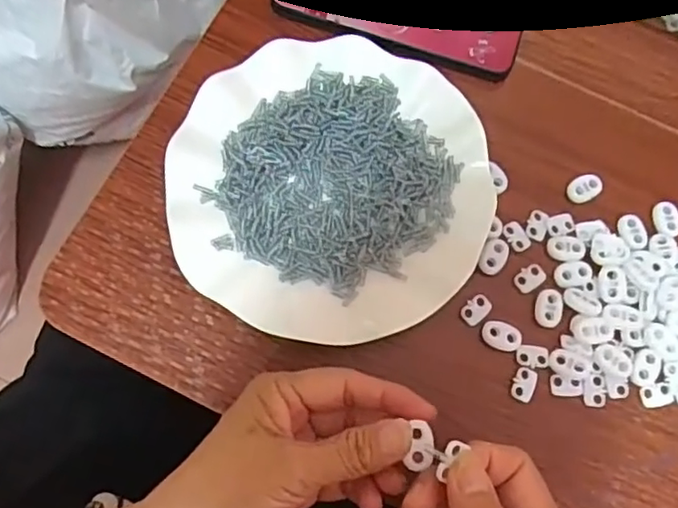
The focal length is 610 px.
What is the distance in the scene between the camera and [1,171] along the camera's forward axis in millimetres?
737

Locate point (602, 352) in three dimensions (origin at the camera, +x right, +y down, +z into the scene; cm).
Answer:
(15.1, 5.6, 35.0)

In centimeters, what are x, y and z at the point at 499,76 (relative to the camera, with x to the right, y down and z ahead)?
(10.5, -11.7, 40.4)

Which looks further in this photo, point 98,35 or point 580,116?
point 98,35

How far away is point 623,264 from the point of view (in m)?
0.36

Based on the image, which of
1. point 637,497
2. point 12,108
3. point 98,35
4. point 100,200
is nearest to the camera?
point 637,497

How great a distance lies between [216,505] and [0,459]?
289 mm

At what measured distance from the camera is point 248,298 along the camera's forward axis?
0.34 metres

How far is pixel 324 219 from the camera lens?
0.36m

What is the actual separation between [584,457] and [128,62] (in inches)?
24.10

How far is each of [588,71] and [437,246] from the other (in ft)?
0.56

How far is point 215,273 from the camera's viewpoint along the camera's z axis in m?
0.34

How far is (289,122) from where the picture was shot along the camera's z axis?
14.52 inches

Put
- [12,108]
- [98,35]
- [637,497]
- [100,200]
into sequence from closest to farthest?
[637,497] < [100,200] < [98,35] < [12,108]

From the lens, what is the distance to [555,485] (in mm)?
337

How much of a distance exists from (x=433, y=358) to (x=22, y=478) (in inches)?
12.88

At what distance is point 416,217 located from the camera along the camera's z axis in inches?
14.31

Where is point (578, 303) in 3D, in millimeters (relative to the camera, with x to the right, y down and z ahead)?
(141, 29, 361)

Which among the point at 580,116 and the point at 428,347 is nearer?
the point at 428,347

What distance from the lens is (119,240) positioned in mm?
367

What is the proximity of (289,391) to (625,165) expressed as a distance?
26.2 centimetres

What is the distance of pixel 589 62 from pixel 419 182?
15.7cm

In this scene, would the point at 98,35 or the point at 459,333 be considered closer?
the point at 459,333
